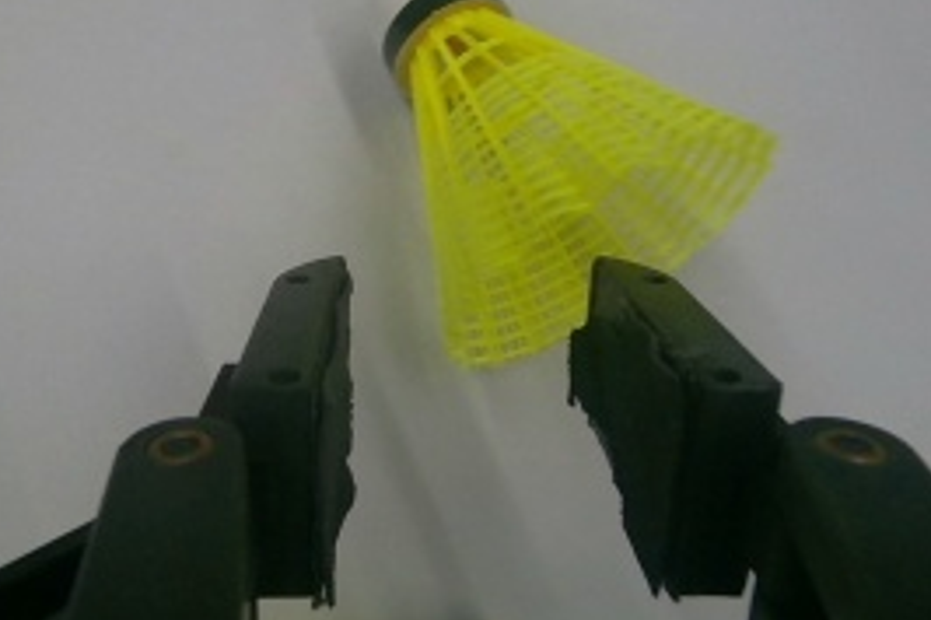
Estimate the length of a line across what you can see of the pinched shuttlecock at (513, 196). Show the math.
Physical span ≈ 6.2 cm
Endpoints: (441, 325), (594, 54)
Apparent span = sqrt((594 - 441)^2 + (325 - 54)^2) = 311 px
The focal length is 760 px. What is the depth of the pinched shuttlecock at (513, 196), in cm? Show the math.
Distance from the camera = focal length * physical span / apparent span = 760 * 6.2 / 311 = 15.2 cm
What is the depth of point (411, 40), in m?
0.150
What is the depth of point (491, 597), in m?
0.147
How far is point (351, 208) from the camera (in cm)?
15.9
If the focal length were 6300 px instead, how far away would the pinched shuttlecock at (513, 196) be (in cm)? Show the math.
Distance from the camera = focal length * physical span / apparent span = 6300 * 6.2 / 311 = 125.6 cm
